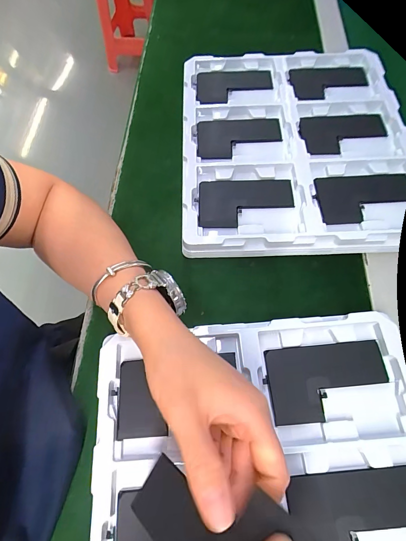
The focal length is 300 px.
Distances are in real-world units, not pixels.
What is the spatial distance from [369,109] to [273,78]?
0.137 meters

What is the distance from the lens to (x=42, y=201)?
0.299 metres

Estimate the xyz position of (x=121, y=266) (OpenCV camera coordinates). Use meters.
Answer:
(-0.070, -0.004, 0.261)

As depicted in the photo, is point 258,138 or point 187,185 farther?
point 258,138

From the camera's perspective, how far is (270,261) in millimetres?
343

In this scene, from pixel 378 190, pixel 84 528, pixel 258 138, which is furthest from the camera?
pixel 258 138

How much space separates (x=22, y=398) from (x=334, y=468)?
10.22 inches

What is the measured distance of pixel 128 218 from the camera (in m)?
0.375

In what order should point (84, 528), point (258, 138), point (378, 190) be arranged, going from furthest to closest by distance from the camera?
point (258, 138)
point (378, 190)
point (84, 528)

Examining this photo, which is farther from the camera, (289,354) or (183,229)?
(183,229)

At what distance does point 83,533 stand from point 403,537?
0.805ft

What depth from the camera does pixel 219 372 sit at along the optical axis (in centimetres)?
19.8

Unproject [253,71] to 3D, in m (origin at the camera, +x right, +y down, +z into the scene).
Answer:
(0.073, -0.286, 0.438)

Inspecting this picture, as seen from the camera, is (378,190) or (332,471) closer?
(332,471)

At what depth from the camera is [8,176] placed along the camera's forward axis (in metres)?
0.267

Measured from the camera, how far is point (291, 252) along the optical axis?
33.1cm

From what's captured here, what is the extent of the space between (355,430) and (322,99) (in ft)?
1.287

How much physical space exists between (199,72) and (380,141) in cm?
27.1

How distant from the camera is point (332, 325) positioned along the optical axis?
289 millimetres

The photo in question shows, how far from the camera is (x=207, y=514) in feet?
0.497

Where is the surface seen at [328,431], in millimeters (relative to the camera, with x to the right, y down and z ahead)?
(107, 136, 257)

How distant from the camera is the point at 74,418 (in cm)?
27.5

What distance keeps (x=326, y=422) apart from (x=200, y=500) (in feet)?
0.493
